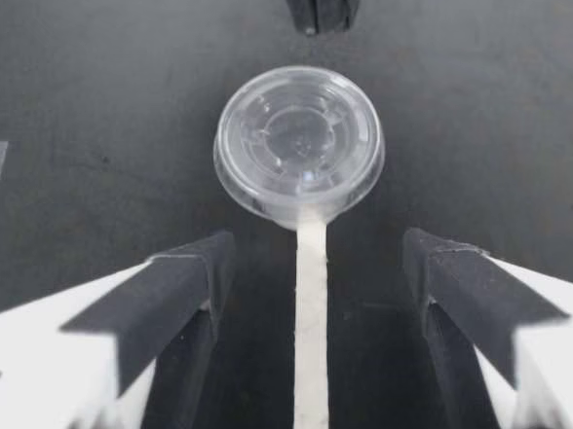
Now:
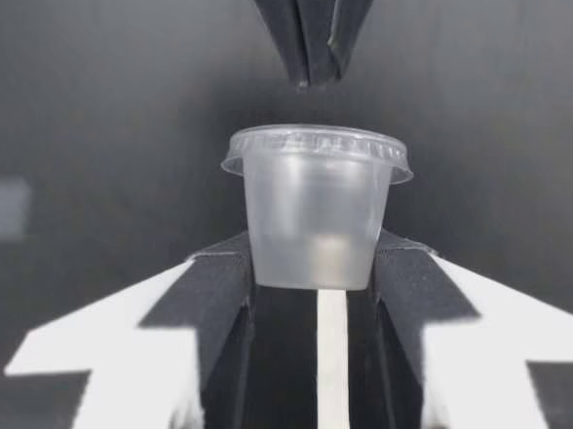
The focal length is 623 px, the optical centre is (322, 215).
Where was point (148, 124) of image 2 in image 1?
[130, 85]
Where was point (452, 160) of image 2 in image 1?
[433, 123]
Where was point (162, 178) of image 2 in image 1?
[142, 137]
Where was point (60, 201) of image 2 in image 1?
[39, 159]
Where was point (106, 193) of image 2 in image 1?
[86, 151]
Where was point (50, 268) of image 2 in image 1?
[26, 224]
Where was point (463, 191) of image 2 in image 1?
[443, 152]
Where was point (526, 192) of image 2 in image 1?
[506, 153]
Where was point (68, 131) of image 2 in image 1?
[49, 92]
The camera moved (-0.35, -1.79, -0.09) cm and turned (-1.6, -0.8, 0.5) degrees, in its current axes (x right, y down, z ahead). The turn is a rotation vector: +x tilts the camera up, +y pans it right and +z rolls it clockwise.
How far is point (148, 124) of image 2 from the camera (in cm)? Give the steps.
In image 1: (130, 85)
Lens distortion: small
With the camera's turn undone = (130, 85) rotated by (1.6, 0.8, -0.5) degrees = (137, 69)
Disparity in y = 69 - 124 = -55 px
Pixels from centre = 69 - 215 = -146 px
Depth = (focal length * move down - pixels from centre * move ahead) / disparity = (623 * (-1.79) - (-146) * (-0.09)) / (-55) = (-1115.17 - 13.14) / (-55) = -1128.31 / (-55) = 20.5 cm
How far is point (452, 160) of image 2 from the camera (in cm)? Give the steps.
In image 1: (433, 123)
Lens distortion: small
With the camera's turn undone = (433, 123) rotated by (1.6, 0.8, -0.5) degrees = (442, 104)
Disparity in y = 104 - 160 = -56 px
Pixels from centre = 104 - 215 = -111 px
Depth = (focal length * move down - pixels from centre * move ahead) / disparity = (623 * (-1.79) - (-111) * (-0.09)) / (-56) = (-1115.17 - 9.99) / (-56) = -1125.16 / (-56) = 20.1 cm
